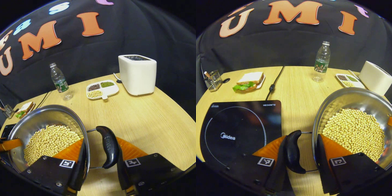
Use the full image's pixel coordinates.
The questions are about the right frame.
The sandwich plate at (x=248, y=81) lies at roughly 34.0 cm from the camera.
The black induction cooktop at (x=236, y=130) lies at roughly 16.5 cm from the camera.
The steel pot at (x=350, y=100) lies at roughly 20.8 cm from the camera.
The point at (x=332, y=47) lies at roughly 45.9 cm from the camera.
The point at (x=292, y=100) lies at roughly 31.7 cm from the camera.
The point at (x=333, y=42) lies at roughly 42.4 cm from the camera.
